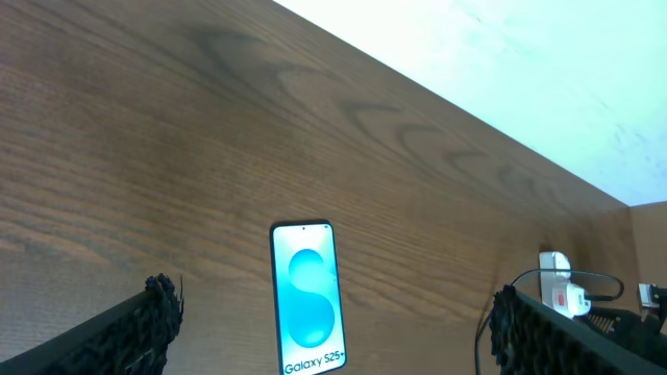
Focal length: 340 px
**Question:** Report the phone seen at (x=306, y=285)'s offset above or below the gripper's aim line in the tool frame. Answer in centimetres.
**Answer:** Down by 18.3 centimetres.

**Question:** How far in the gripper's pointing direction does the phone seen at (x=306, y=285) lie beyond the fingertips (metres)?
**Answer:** 0.210 metres.

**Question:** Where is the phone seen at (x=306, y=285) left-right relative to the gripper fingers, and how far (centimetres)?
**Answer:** Left by 3.1 centimetres.

